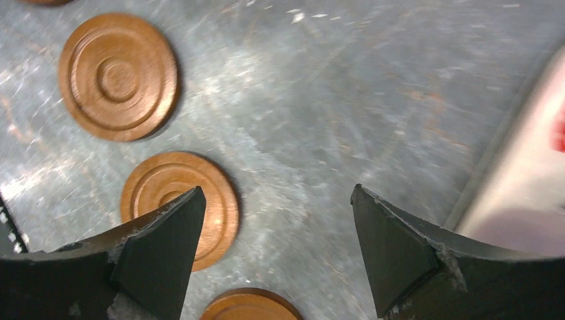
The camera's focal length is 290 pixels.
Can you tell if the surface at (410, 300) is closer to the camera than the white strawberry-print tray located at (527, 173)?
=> yes
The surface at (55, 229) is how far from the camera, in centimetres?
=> 28.0 centimetres
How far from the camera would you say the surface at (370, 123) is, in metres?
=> 0.240 metres
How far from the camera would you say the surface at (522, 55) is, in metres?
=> 0.224 metres
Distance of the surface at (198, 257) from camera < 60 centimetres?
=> yes
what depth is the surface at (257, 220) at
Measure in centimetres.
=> 25.8 centimetres
